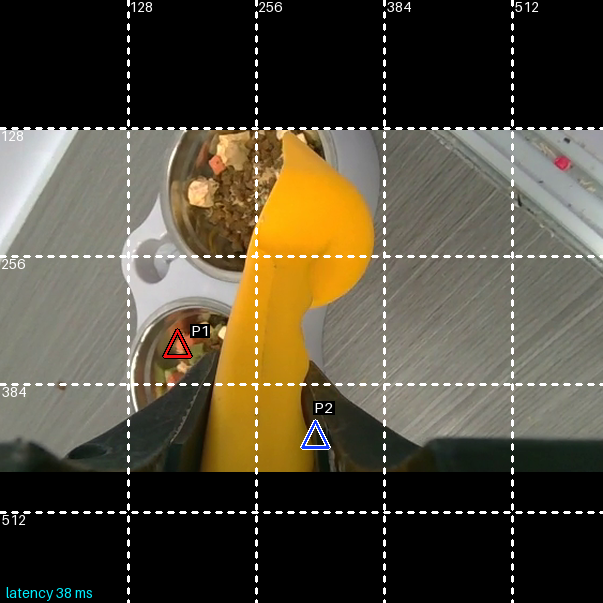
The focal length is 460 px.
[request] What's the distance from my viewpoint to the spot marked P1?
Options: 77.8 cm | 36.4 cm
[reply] 36.4 cm
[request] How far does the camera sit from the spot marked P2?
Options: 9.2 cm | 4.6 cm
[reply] 9.2 cm
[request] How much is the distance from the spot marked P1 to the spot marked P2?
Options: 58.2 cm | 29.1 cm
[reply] 29.1 cm
